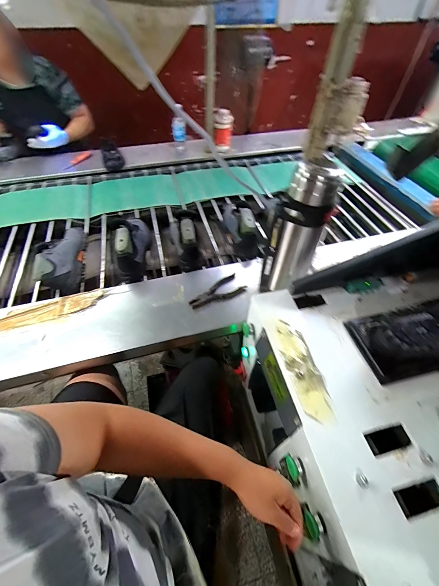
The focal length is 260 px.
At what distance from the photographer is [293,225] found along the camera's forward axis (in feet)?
2.058

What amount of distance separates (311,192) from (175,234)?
24.75 inches

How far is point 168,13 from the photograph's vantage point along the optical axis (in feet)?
1.185

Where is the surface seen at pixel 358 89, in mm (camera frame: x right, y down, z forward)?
(277, -404, 518)

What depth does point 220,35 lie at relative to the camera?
1811 mm

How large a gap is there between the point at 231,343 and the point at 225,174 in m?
1.016

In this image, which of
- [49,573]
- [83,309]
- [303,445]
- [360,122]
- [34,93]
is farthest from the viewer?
[360,122]

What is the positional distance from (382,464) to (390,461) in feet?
0.049

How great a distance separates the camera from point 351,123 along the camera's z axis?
0.562 m

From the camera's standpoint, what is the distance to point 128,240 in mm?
879

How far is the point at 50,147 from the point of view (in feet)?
4.765

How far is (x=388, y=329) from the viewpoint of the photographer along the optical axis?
0.496 m

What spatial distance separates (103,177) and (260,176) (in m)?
0.921

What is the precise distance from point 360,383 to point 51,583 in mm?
510

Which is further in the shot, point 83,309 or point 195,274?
point 195,274

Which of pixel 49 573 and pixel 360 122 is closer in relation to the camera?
pixel 49 573

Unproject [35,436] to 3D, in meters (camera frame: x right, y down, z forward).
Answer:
(-0.193, 0.150, 0.274)

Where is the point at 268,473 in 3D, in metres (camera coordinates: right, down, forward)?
(0.075, 0.275, 0.397)

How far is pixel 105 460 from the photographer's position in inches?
15.11

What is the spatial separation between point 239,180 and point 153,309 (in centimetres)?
116.7

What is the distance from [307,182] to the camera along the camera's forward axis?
546 millimetres

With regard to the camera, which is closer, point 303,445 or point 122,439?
point 122,439

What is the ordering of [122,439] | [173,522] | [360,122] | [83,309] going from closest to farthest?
[122,439] < [173,522] < [83,309] < [360,122]
